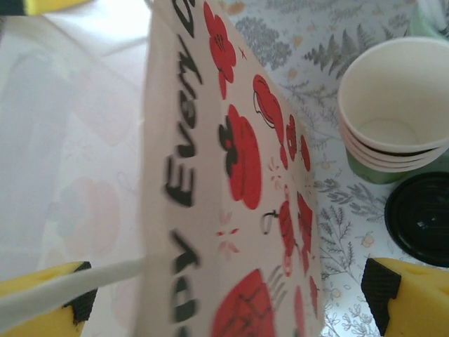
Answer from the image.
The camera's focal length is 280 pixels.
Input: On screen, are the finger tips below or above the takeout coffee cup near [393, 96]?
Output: Below.
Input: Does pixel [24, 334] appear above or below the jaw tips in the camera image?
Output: Below.
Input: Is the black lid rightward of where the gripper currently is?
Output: Yes.
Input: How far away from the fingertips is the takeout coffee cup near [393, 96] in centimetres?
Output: 23.9
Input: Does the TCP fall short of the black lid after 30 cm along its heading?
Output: No.
